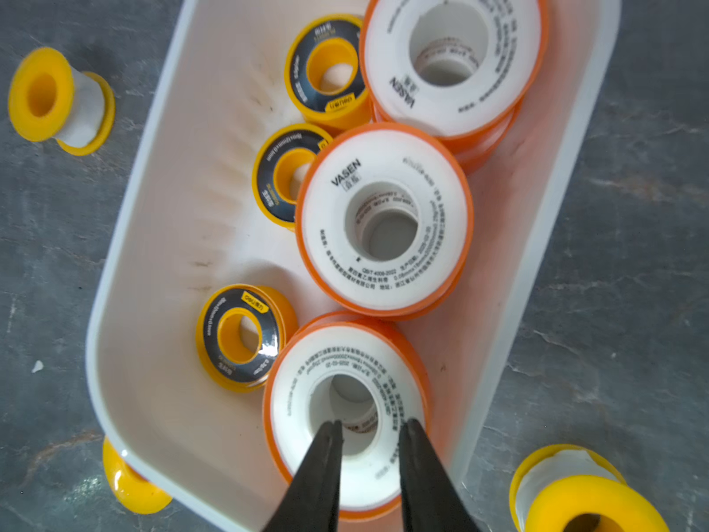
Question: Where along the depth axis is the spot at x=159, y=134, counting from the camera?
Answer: 13.3 cm

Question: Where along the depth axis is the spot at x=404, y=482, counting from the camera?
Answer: 8.9 cm

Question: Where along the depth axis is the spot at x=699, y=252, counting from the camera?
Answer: 13.6 cm

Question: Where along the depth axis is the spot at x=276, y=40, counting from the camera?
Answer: 16.5 cm

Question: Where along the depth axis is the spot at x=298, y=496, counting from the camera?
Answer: 6.5 cm

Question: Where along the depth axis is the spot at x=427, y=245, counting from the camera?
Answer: 11.8 cm

